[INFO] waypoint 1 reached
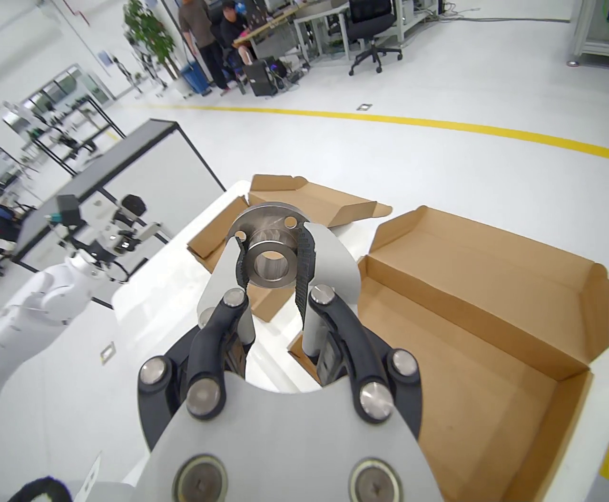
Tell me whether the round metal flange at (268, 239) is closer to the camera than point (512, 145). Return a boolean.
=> true
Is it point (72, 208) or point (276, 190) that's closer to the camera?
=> point (72, 208)
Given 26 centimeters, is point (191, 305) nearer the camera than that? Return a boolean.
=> false
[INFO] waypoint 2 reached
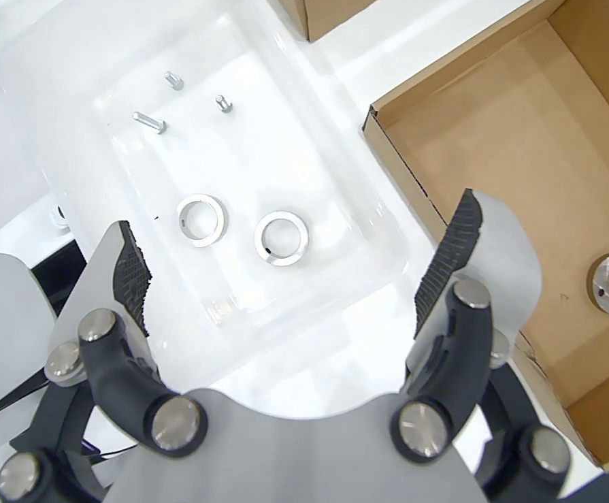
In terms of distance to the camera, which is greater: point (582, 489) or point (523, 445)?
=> point (582, 489)
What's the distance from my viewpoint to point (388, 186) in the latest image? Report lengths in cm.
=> roughly 29.5 centimeters
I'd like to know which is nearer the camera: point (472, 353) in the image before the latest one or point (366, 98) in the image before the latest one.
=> point (472, 353) in the image before the latest one
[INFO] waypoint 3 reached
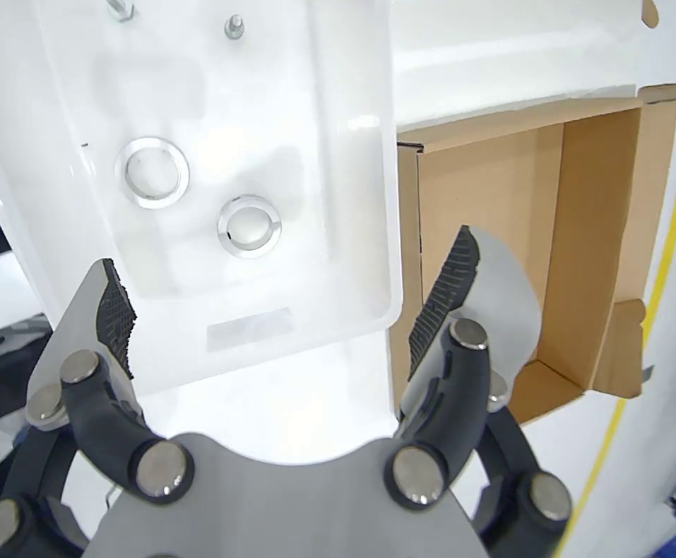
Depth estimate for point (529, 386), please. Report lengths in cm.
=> roughly 44.1 centimeters
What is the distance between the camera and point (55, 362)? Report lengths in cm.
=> roughly 7.7 centimeters
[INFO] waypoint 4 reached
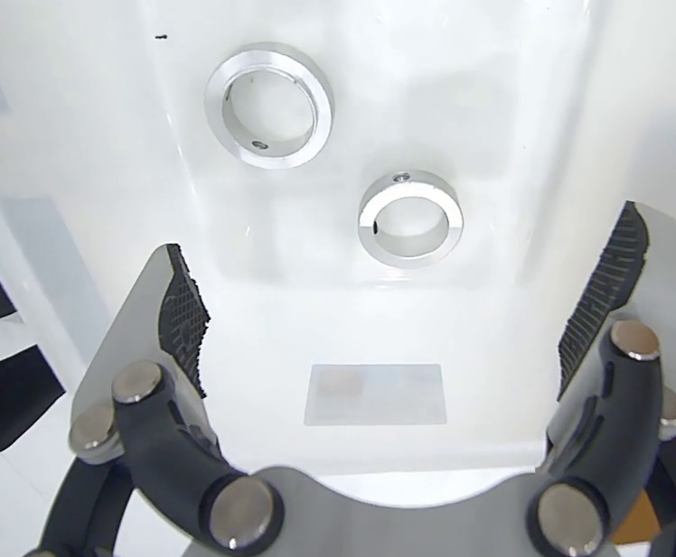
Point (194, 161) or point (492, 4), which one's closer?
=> point (492, 4)
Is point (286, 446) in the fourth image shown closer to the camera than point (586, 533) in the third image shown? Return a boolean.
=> true
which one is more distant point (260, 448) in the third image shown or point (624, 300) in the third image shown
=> point (624, 300) in the third image shown
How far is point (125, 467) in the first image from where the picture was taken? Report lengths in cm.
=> roughly 96.8 centimeters
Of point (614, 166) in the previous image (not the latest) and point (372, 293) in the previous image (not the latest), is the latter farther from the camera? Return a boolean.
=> false
